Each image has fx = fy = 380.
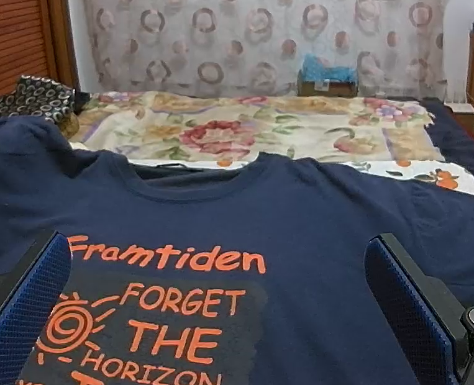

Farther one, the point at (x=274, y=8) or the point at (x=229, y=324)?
Farther: the point at (x=274, y=8)
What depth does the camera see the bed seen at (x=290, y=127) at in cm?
The camera is 130.7 centimeters from the bed seen at (x=290, y=127).
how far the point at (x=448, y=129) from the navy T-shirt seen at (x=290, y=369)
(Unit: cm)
Roughly 125.0 centimeters in a straight line.
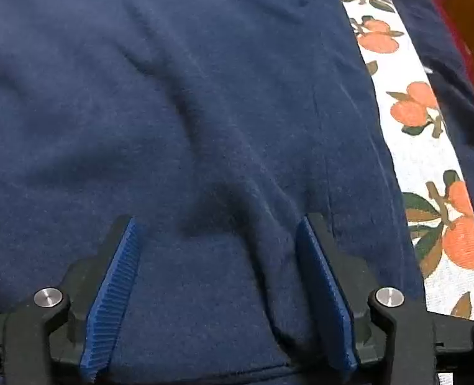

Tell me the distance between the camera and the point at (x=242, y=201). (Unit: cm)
It's about 12.7 centimeters away.
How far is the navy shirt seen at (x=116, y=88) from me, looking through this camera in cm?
16.1 centimeters.
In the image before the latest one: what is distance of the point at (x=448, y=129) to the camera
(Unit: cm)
The point at (x=448, y=129) sits about 120.0 centimeters away.
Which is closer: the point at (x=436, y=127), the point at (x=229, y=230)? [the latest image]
The point at (x=229, y=230) is nearer.
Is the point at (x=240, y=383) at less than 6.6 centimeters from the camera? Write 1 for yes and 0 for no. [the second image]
0
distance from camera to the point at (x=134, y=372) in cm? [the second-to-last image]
Looks like 23.0 centimeters.
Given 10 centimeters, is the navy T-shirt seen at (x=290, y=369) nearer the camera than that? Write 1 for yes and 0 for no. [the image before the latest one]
0
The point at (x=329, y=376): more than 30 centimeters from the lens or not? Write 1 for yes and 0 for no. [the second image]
0
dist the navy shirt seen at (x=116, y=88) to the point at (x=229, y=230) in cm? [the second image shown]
Somewhere around 8.5 centimeters.
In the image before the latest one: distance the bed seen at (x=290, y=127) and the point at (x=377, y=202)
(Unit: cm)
The distance is about 96.8 centimeters.
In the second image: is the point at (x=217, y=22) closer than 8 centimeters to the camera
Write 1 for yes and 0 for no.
0
